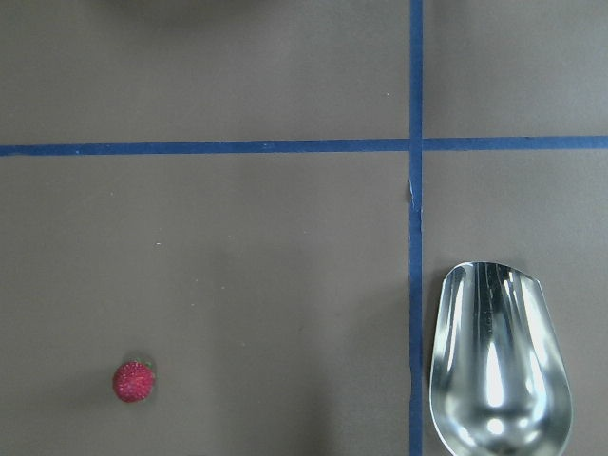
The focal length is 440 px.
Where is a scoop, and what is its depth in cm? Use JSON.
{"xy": [501, 398], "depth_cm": 32.4}
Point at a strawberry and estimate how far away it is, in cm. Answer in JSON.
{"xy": [134, 377], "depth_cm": 35.3}
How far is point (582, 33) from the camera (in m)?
0.348
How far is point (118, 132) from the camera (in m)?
0.380
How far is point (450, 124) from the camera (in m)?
0.355
